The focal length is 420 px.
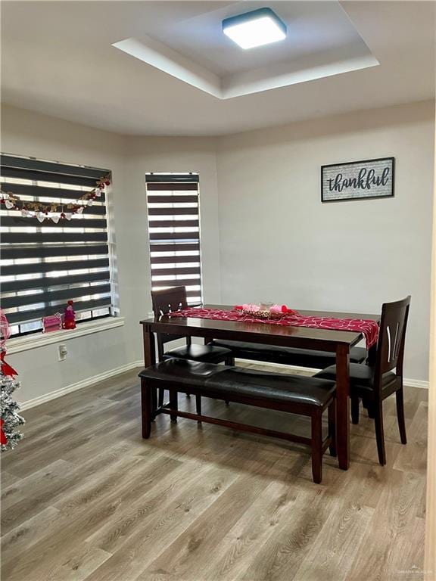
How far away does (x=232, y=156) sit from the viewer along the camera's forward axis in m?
4.48

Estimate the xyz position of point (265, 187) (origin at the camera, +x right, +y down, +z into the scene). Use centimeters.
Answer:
(49, -107, 433)

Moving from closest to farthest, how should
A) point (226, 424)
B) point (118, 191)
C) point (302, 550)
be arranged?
1. point (302, 550)
2. point (226, 424)
3. point (118, 191)

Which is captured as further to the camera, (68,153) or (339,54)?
(68,153)

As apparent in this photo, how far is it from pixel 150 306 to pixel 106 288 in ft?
1.69

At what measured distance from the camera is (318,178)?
13.3 feet

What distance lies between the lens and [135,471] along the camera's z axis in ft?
8.06

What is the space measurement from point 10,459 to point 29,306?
4.52 ft

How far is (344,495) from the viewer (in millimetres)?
2178

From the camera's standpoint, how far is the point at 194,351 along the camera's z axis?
132 inches

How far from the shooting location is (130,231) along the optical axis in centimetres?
441

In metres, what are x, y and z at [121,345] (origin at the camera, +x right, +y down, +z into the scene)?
(-1.01, 0.57, 4.35)

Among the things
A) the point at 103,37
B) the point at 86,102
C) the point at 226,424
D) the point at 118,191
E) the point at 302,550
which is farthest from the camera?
the point at 118,191

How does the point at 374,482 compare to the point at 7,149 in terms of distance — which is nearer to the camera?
the point at 374,482

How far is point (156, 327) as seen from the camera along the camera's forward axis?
3031 millimetres

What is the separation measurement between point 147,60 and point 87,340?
8.17 ft

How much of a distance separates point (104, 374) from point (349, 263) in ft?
8.62

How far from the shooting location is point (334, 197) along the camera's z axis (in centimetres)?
398

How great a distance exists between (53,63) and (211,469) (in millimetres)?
2642

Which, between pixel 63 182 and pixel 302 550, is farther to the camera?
pixel 63 182

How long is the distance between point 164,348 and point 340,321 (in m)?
2.35

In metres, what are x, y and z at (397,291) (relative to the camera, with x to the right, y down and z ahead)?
(1.63, 0.01, 3.77)

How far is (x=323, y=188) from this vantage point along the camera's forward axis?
4.02 metres
